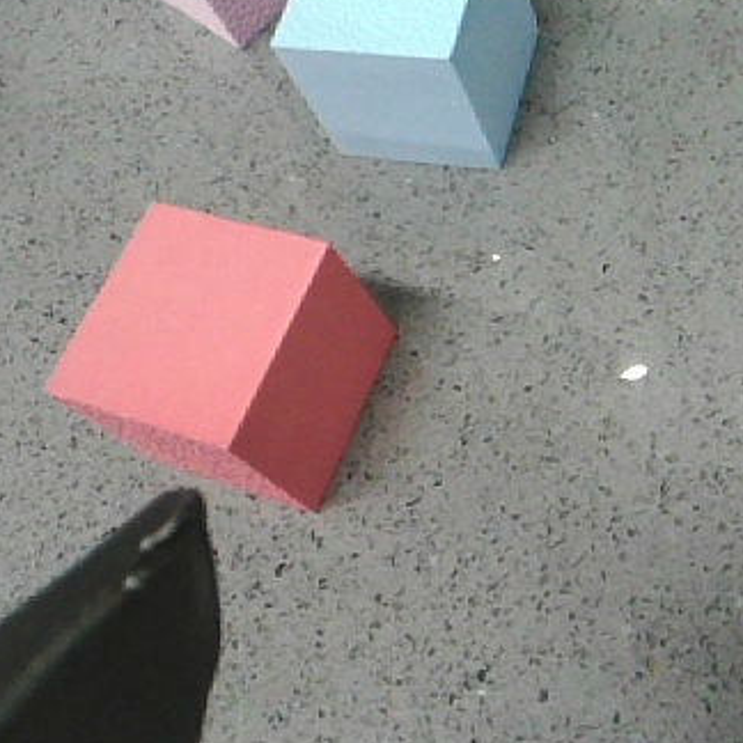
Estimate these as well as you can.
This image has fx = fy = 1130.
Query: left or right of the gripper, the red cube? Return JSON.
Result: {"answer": "left"}
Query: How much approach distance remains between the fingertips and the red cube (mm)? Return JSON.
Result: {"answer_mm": 173}
